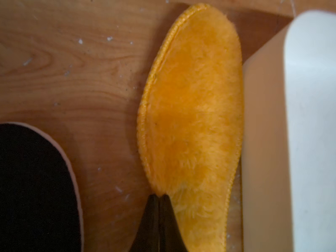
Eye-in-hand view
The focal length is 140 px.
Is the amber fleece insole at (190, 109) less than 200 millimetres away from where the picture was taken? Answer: Yes.
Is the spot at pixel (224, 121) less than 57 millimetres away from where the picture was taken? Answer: No.
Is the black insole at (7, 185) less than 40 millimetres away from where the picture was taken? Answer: No.
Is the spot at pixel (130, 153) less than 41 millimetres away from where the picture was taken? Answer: No.
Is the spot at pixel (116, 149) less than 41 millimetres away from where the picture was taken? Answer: No.
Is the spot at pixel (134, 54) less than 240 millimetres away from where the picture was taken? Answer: Yes.
